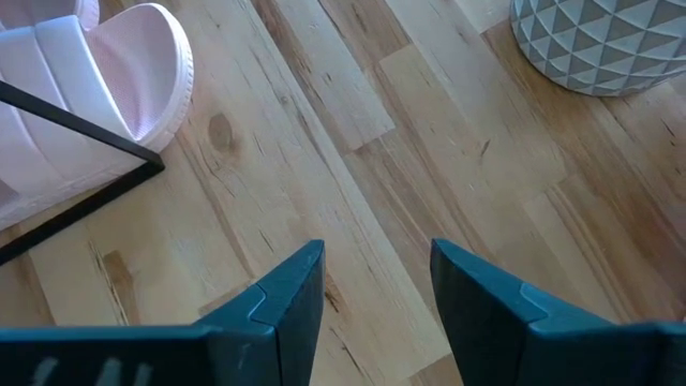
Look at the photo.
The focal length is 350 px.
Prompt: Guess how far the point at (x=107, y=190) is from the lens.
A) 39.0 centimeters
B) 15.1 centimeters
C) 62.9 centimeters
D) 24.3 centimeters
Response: D

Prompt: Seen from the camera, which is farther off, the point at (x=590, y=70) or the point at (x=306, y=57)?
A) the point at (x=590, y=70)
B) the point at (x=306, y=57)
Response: B

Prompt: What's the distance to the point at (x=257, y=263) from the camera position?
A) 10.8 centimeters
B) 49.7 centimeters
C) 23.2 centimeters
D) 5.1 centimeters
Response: C

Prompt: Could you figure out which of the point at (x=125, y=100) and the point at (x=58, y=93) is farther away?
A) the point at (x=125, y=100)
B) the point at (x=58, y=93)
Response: A

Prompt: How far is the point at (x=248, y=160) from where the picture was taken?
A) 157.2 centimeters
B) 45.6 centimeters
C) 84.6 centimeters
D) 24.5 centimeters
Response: D

